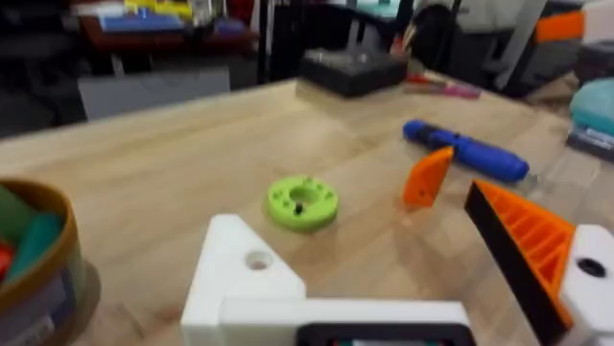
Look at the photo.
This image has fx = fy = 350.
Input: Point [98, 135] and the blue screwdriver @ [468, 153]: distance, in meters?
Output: 0.578 m
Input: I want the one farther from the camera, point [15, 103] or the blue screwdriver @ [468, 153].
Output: Point [15, 103]
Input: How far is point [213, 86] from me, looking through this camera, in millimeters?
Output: 1602 mm
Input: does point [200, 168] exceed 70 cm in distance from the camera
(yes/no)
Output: No
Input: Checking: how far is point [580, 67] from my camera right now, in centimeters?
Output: 139.3 cm
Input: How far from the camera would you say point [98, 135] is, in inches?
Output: 20.9 in
